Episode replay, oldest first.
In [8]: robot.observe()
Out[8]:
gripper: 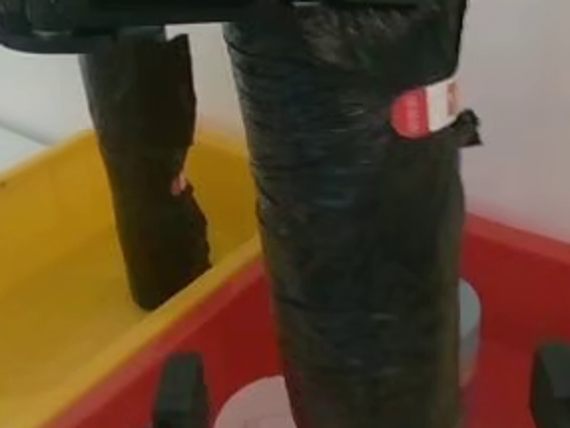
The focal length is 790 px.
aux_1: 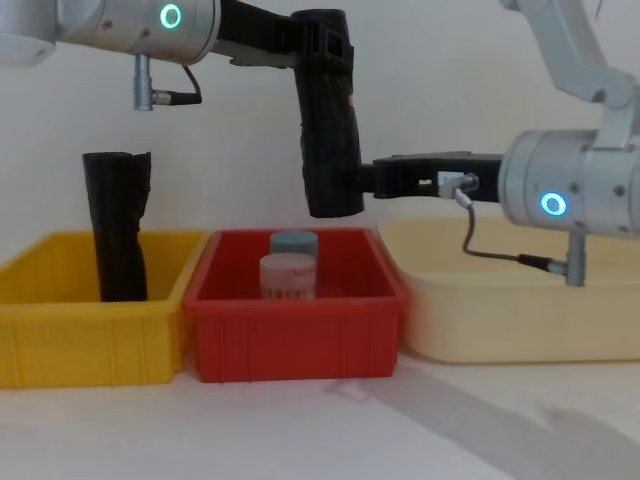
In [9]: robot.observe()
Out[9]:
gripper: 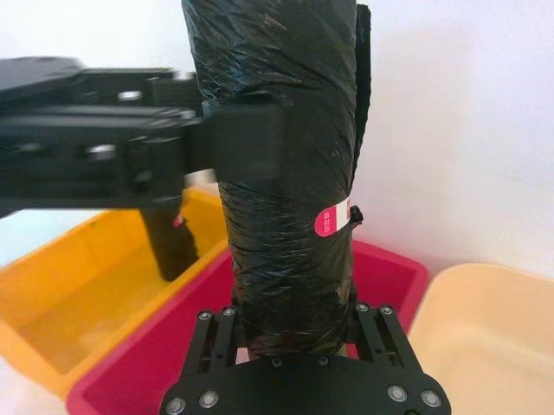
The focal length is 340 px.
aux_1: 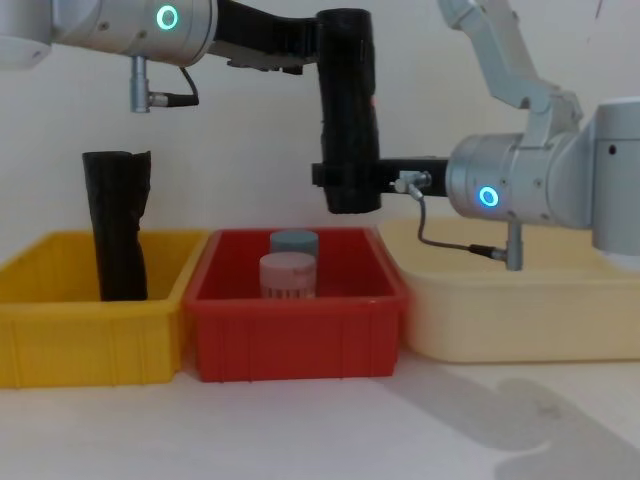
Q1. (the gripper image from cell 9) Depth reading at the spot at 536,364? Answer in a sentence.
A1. The estimated depth of the spot at 536,364 from the camera is 29.6 cm.

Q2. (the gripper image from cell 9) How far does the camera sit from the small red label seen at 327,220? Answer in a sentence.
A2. The small red label seen at 327,220 appears at a camera distance of 11.8 cm.

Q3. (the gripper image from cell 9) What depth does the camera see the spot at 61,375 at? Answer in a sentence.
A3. Along the camera's viewing axis, the spot at 61,375 is 24.2 cm out.

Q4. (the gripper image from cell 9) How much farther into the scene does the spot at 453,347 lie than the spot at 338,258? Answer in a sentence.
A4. Relative to the spot at 338,258, the spot at 453,347 is further back by 18.7 cm.

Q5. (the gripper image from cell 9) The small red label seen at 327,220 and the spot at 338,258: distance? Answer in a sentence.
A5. Measured in 3D, the distance from the small red label seen at 327,220 to the spot at 338,258 is 1.6 cm.

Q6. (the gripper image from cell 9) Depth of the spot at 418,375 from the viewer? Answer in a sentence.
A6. The estimated depth of the spot at 418,375 from the camera is 10.6 cm.

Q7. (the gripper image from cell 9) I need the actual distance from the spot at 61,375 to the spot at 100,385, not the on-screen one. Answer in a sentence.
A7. The actual distance between the spot at 61,375 and the spot at 100,385 is close to 3.4 cm.

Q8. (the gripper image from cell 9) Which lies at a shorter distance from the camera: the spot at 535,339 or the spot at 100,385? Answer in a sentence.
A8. Looking at the spot at 535,339 and the spot at 100,385, the camera sits closer to the spot at 100,385.

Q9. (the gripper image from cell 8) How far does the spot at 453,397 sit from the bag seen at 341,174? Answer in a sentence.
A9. The distance from the bag seen at 341,174 to the spot at 453,397 is 8.8 cm.

